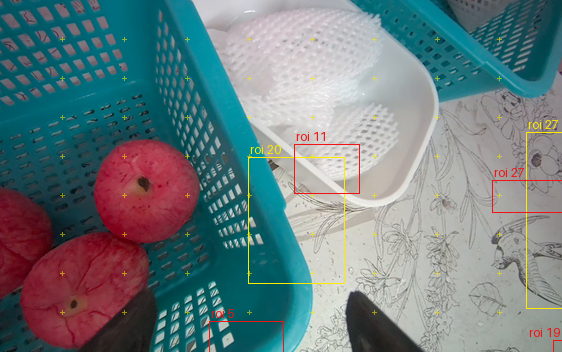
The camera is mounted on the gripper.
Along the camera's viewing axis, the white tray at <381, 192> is 214 mm out.
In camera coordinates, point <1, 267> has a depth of 122 mm.
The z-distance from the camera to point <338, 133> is 215 mm.
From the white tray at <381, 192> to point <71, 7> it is 272 mm.
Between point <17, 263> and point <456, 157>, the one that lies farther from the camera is point <456, 157>.
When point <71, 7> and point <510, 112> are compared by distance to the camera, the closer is point <71, 7>.
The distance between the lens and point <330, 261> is 248 mm.
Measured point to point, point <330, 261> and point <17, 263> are 250 mm apart.
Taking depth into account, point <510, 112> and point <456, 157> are 133 mm apart.
